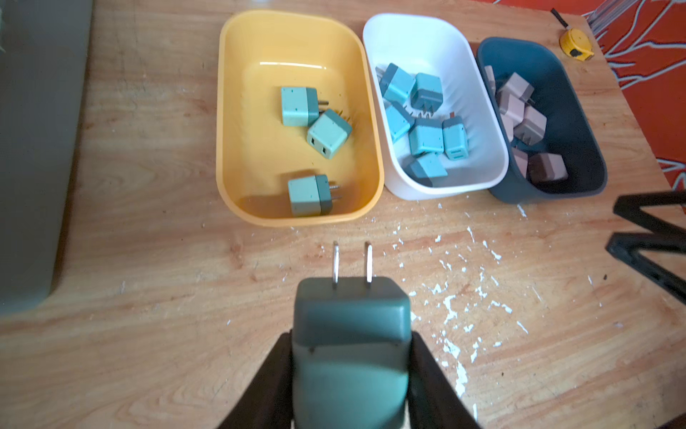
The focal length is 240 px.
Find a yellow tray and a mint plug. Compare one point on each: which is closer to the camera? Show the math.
Yellow tray: at (241, 74), depth ≈ 31.1 cm
Mint plug: at (351, 333), depth ≈ 7.4 cm
Depths: 7.4 < 31.1
Closer: mint plug
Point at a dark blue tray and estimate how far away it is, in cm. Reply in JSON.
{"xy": [579, 122], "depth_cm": 36.8}
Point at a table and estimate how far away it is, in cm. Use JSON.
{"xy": [149, 352], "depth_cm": 22.4}
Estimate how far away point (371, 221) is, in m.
0.31
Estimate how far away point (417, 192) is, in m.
0.27
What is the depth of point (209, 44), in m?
0.33
